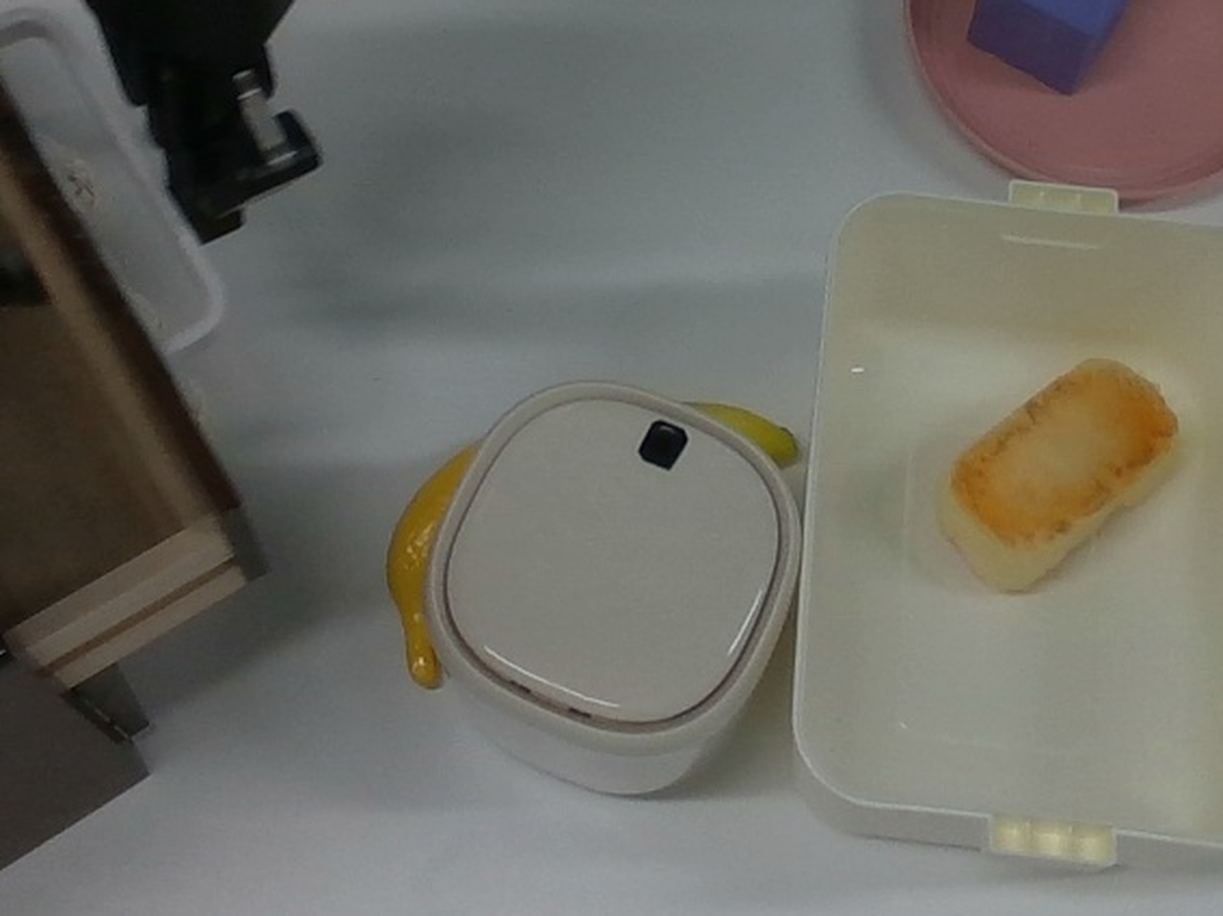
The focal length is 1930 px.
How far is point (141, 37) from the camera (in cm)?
63.4
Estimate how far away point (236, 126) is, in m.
0.70
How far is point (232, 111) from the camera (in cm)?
66.3
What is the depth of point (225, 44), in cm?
64.0
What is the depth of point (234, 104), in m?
0.66
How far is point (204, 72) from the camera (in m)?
0.66
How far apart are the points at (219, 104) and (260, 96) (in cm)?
1.4
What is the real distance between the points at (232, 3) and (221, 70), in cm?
3.2
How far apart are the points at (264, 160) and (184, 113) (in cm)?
4.3
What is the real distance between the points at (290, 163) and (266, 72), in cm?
3.2
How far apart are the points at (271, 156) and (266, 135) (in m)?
0.008
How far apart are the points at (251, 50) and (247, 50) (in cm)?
0.2
